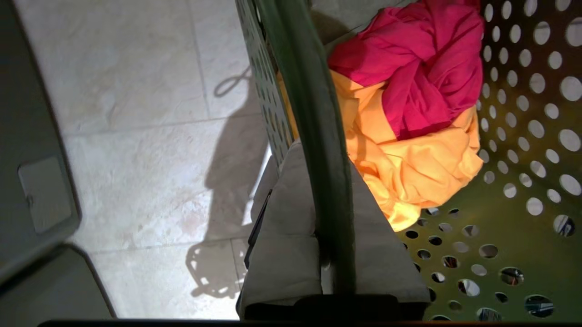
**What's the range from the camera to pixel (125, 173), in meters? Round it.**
Its depth is about 0.53 m.

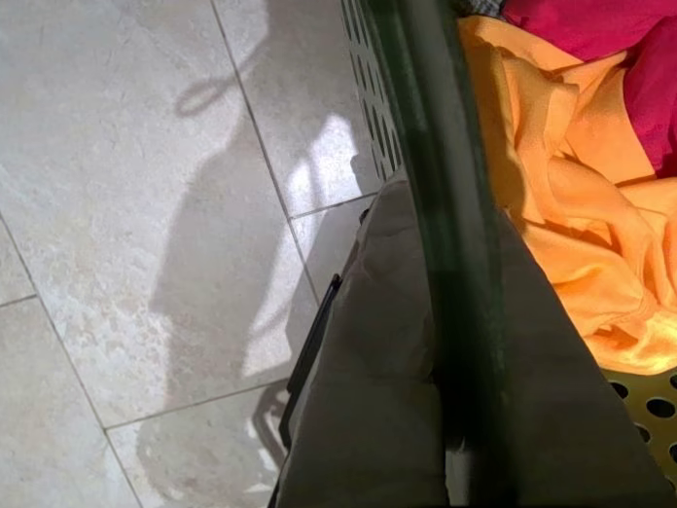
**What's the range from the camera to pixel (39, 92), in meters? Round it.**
Its depth is about 0.83 m.

